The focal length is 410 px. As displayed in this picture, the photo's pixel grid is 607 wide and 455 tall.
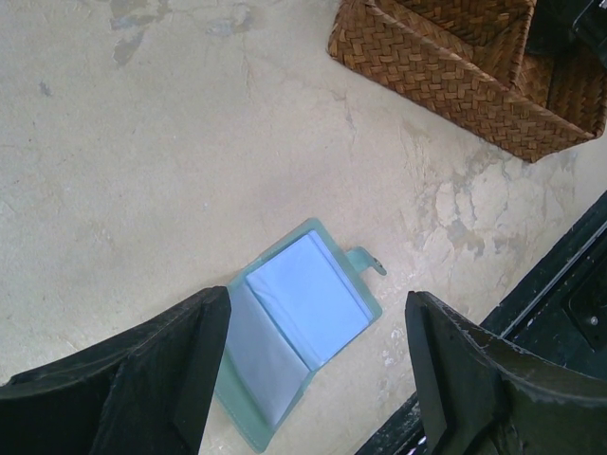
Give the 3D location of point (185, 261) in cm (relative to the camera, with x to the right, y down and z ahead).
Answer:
(-8.9, 2.6, 32.0)

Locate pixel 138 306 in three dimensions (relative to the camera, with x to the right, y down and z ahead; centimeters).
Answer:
(-11.9, 5.8, 30.7)

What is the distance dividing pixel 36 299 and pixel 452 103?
0.363 metres

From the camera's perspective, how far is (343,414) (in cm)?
34.0

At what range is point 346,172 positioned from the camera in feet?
1.202

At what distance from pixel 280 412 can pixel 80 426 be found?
0.935 ft

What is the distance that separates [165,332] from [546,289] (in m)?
0.433

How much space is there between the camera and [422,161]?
390 millimetres

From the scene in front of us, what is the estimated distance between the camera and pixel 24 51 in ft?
1.005

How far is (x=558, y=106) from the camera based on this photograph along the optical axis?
421mm

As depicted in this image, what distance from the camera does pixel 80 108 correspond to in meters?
0.312

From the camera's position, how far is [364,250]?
0.359 meters

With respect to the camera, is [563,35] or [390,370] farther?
[563,35]

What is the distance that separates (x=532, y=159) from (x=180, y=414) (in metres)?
0.431

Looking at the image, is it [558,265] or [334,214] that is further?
[558,265]

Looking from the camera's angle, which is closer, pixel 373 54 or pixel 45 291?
pixel 45 291

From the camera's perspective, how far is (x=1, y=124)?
298 mm
